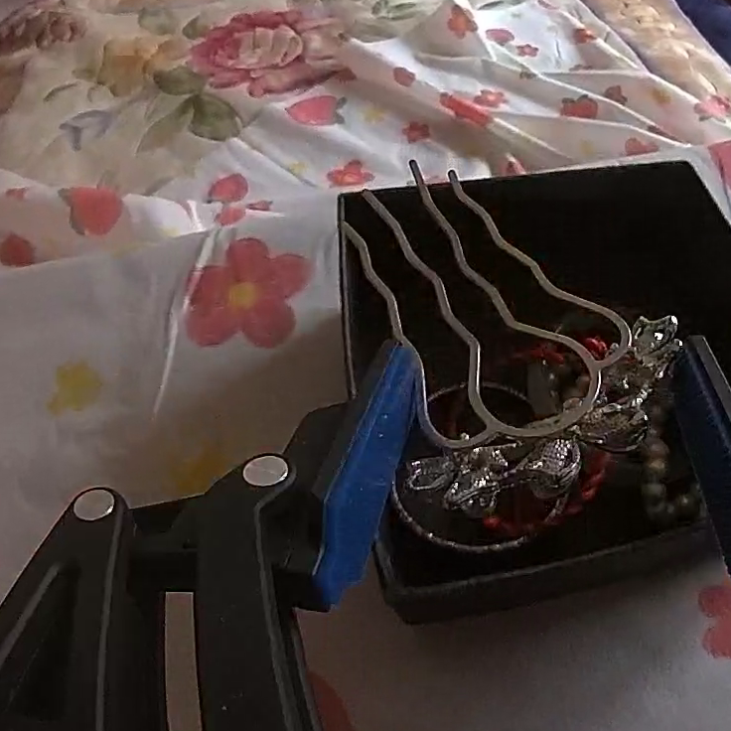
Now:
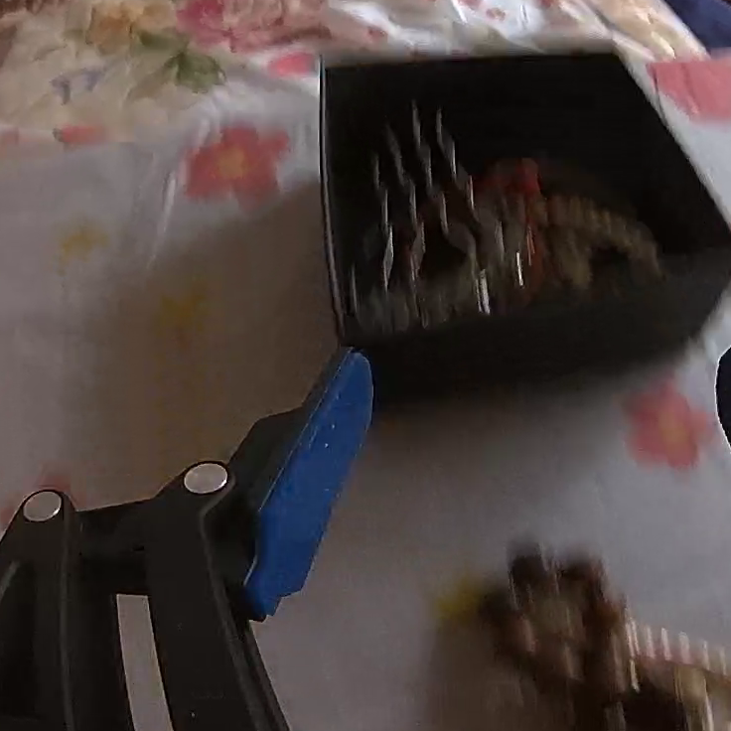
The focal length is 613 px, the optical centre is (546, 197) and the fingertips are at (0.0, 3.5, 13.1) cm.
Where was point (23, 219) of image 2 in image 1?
[16, 347]
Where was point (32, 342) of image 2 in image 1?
[32, 499]
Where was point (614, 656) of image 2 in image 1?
out of view
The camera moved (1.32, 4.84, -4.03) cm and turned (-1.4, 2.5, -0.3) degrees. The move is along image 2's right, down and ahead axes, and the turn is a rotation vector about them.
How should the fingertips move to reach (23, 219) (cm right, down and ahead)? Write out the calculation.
In image 1: (16, 347)
Lens distortion: too large to triangulate
Depth by eye ≈ 21.4 cm
Right of the camera ≈ -25.2 cm
Down from the camera ≈ 1.0 cm
From the fingertips = (right, down, depth) − fingertips = (-25.2, 1.0, 21.4) − (0.0, 3.5, 13.1) = (-25.2, -2.5, 8.3) cm
Would the fingertips close on that exact spot? no
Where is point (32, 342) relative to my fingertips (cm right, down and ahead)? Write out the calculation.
In image 1: (32, 499)
Lens distortion: too large to triangulate
Depth by eye ≈ 17.5 cm
Right of the camera ≈ -20.6 cm
Down from the camera ≈ 5.8 cm
From the fingertips = (right, down, depth) − fingertips = (-20.6, 5.8, 17.5) − (0.0, 3.5, 13.1) = (-20.6, 2.3, 4.4) cm
Would the fingertips close on that exact spot? no
